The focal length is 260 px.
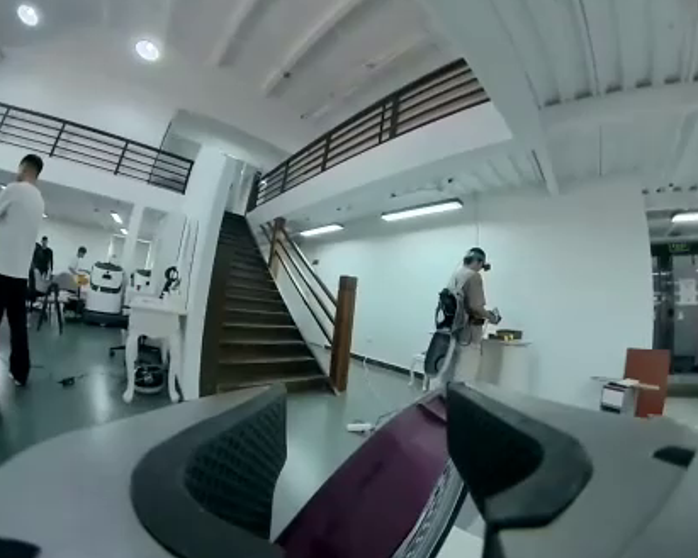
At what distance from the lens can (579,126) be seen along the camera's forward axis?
1240 millimetres

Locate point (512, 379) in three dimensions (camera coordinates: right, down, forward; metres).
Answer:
(1.569, 1.003, 2.139)

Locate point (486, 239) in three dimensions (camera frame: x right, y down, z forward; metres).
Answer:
(1.703, -0.476, 2.884)

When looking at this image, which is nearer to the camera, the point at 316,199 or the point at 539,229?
the point at 539,229

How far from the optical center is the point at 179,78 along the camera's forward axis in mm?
4437

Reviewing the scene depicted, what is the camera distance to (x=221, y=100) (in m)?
5.12

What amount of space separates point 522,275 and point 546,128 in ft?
5.39

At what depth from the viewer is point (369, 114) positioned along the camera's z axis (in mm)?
3185

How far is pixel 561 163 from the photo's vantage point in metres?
1.96

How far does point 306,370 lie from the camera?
2793 mm

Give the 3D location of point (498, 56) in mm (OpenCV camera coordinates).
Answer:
(815, -1238, 987)

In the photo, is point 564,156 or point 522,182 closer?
point 564,156

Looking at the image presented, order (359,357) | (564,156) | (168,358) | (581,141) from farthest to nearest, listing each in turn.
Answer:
(359,357) > (168,358) > (564,156) > (581,141)

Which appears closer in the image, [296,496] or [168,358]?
[296,496]

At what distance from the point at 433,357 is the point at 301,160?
12.817 feet

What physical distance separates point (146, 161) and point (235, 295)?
4253 mm

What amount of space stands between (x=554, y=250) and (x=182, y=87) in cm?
780.4

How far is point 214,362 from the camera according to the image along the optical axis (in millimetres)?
1849

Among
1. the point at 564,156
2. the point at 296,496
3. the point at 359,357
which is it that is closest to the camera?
the point at 296,496

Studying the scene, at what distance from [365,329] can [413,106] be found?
130.84 inches

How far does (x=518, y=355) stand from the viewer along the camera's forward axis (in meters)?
2.14

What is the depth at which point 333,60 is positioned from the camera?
14.976 ft

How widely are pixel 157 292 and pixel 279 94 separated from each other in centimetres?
574.2
